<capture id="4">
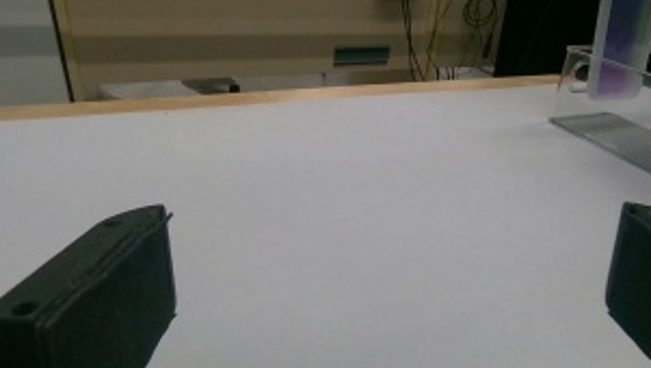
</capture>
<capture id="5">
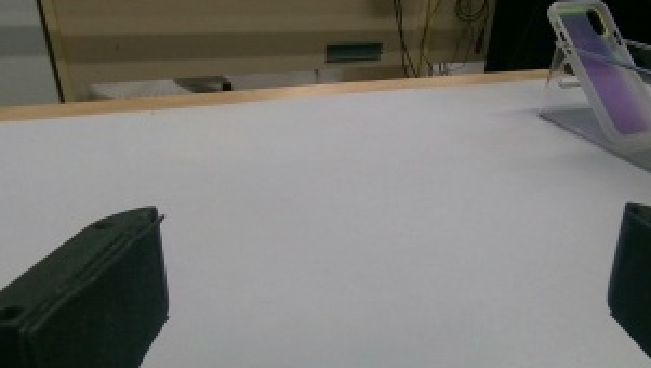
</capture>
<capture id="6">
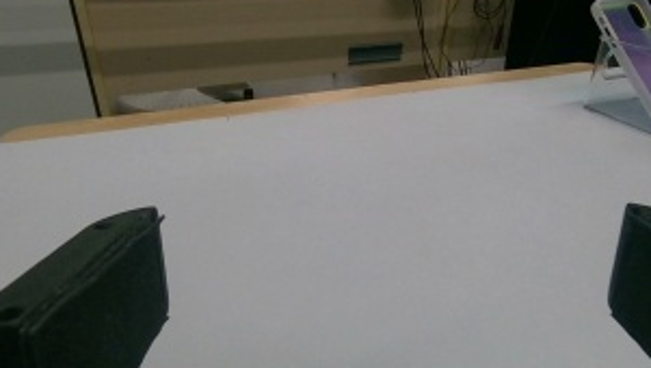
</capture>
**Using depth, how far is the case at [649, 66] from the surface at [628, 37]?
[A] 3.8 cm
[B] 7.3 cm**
[A]

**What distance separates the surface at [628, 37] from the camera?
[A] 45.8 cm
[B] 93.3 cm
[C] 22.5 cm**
[A]

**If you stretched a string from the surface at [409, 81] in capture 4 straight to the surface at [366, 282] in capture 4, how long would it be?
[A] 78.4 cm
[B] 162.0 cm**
[B]

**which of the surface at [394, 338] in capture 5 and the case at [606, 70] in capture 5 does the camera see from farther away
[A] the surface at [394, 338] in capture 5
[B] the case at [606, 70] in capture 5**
[B]

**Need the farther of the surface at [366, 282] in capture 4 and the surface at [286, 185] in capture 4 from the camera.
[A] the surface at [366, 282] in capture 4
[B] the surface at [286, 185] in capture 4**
[B]

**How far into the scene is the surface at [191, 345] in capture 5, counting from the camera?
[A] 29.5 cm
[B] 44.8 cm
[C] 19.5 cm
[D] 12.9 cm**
[C]

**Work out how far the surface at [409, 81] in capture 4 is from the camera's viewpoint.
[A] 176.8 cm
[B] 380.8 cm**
[A]

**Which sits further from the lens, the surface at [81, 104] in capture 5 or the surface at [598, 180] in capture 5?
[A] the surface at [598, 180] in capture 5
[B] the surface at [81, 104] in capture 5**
[B]

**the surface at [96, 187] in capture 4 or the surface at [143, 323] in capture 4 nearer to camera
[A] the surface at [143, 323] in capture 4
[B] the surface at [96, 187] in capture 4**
[A]

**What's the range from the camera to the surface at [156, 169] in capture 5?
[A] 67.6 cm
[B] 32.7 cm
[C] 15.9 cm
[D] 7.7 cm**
[B]

